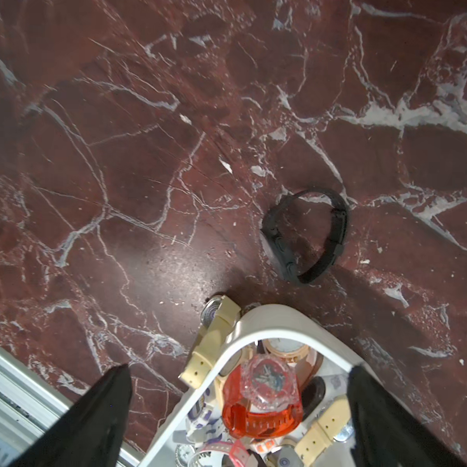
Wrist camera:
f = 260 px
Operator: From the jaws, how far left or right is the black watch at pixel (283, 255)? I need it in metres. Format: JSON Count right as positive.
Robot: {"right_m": 0.035}
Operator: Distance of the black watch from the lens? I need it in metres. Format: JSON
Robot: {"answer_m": 0.191}
